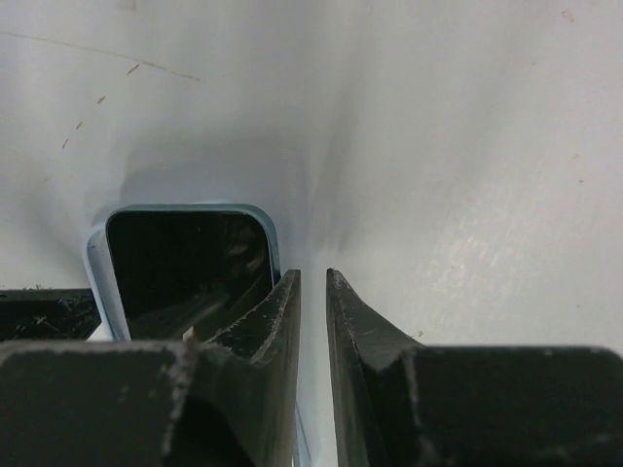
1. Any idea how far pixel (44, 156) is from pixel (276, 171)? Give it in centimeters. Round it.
10 centimeters
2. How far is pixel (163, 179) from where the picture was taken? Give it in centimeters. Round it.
16 centimeters
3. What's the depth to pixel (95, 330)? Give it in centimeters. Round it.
17 centimeters
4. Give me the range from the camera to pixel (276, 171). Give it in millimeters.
158 millimeters
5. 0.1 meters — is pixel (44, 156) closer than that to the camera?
no
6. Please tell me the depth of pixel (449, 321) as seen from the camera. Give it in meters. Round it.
0.16 meters
